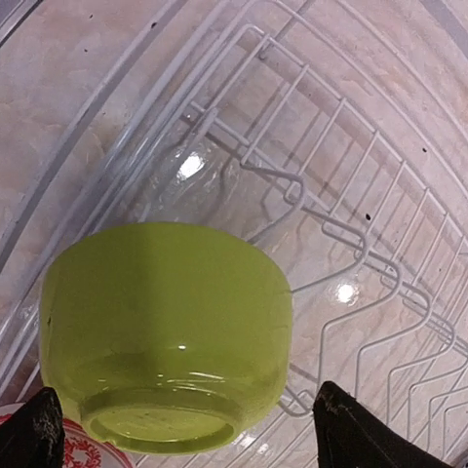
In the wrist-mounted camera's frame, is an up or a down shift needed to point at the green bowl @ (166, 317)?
Needs to go up.
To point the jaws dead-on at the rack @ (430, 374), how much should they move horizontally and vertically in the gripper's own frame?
You'd move 0.232 m to the right and 0.140 m down.
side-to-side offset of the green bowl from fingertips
Something like 0.006 m to the left.
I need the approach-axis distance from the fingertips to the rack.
0.101 m in the pointing direction.
